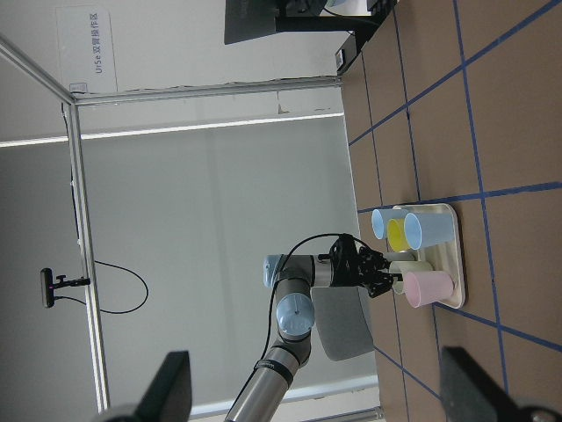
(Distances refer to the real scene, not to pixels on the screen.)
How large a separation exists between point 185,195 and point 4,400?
160.9 centimetres

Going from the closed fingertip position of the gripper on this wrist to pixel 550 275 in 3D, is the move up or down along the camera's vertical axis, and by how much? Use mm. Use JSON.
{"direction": "down", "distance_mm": 38}

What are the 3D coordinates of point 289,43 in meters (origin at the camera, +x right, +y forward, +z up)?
(0.042, 2.652, 1.087)

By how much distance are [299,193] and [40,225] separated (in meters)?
1.589

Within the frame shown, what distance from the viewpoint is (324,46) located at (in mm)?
2676

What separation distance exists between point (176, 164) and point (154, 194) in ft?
0.761

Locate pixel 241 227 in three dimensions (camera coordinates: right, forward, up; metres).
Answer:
(-0.267, 2.613, -0.104)

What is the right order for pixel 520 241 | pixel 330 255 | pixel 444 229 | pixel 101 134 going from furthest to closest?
pixel 101 134 > pixel 330 255 > pixel 444 229 > pixel 520 241

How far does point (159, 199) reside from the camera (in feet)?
8.406

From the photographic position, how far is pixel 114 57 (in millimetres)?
2532

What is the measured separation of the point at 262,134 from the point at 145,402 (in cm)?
259.6

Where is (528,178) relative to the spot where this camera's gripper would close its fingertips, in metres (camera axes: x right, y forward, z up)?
(0.362, 0.461, 0.108)

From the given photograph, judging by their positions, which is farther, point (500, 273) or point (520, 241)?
point (500, 273)

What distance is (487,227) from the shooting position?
2.401 feet

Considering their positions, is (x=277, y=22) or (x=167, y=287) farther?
(x=167, y=287)

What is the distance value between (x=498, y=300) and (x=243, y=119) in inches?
84.22

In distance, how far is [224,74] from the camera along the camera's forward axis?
260.6 centimetres

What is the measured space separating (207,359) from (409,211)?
197.4 cm

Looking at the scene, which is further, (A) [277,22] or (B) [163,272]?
(B) [163,272]

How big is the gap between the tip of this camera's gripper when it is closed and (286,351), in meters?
0.688

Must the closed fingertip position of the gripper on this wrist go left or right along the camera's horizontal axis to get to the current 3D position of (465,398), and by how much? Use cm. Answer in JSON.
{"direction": "right", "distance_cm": 4.4}

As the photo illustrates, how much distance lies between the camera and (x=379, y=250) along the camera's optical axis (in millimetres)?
1270

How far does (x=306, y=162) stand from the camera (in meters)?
2.674

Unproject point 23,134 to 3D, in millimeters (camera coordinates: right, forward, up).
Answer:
(-1568, 2457, 459)

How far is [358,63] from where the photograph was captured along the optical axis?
1.262 m

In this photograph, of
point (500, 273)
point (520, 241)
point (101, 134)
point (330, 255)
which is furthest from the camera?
point (101, 134)

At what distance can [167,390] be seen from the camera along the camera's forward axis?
0.119 meters
